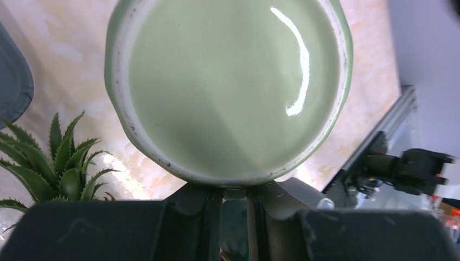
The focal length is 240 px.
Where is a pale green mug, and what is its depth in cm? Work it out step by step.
Pixel: (229, 70)
Opposite edges: (108, 93), (347, 93)
Apparent size = 347 - 108 = 239 px
Physical size: about 8.0 cm
Depth = focal length * physical size / apparent size = 240 * 8.0 / 239 = 8.0 cm
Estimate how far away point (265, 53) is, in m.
0.074
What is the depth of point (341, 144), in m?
0.513
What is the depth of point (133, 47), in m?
0.072
